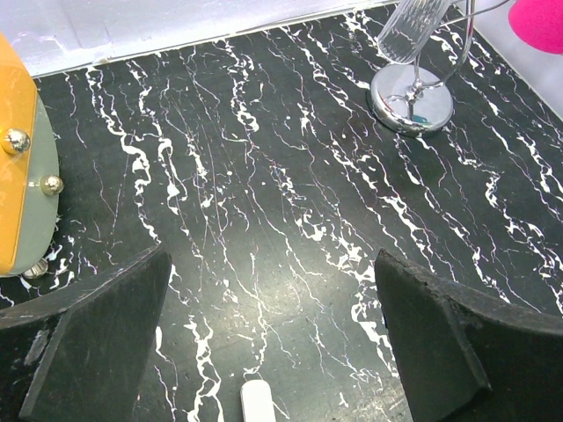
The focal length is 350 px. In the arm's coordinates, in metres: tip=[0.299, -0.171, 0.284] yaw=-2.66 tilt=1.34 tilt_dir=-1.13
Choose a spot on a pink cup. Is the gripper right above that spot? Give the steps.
Pink cup: pixel (537, 19)
Going straight down, the gripper lands at: (238, 337)
Error right in the picture ≈ 0.265 m
Error up in the picture ≈ 0.270 m
Picture right, in the arm's axes = (cos(yaw), sin(yaw)) = (cos(-2.66), sin(-2.66)) = (-0.886, -0.463)
Picture up, in the arm's axes = (-sin(yaw), cos(yaw)) = (0.463, -0.886)
Move = error right · picture right + error up · picture up = 0.265 · (-0.886, -0.463) + 0.270 · (0.463, -0.886) = (-0.110, -0.362) m
Target = tip + move = (0.299, -0.171) + (-0.110, -0.362) = (0.189, -0.533) m
Length of the move = √((-0.110)² + (-0.362)²) = 0.378 m
Lined up (within 0.02 m)? 0.378 ≥ 0.02, so no
